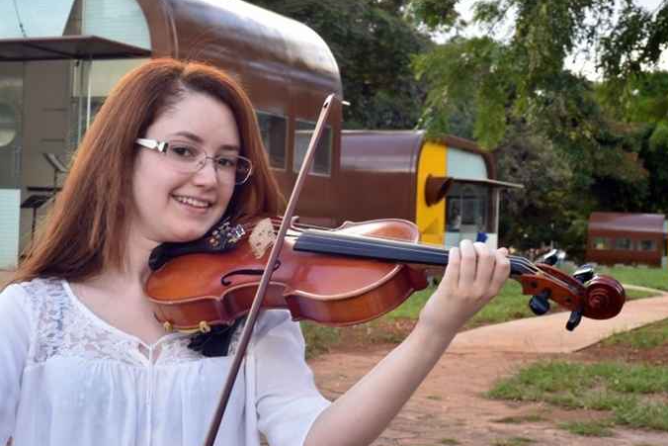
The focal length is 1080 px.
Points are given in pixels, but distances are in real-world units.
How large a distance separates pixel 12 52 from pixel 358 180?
7.69 meters

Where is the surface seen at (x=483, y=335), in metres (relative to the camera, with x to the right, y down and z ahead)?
(1.48, 1.11, 10.64)

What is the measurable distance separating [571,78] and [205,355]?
7666 millimetres

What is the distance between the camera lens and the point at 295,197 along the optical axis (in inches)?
79.2

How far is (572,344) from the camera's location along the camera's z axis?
9998 mm

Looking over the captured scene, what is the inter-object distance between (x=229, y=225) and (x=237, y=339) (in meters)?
0.30

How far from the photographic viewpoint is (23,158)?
447 inches

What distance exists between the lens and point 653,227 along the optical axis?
30.9 meters

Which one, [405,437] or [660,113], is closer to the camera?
[405,437]

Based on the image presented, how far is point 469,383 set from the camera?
25.7 feet

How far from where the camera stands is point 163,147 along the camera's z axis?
200 centimetres

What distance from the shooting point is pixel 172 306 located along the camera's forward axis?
2.02 meters

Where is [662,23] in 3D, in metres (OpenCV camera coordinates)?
(2.79, -1.69, 9.15)

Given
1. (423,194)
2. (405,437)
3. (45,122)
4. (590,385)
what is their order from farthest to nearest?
(423,194), (45,122), (590,385), (405,437)

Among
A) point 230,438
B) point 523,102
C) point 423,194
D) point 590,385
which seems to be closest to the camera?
point 230,438

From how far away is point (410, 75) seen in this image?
73.5 ft

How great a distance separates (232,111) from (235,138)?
0.06 m

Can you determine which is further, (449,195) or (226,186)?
(449,195)

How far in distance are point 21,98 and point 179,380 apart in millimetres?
9510

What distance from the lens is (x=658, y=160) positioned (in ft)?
124

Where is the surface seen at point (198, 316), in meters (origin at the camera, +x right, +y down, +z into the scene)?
(-0.26, 0.18, 2.06)

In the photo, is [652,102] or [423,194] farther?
[423,194]

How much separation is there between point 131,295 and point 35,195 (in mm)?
10132
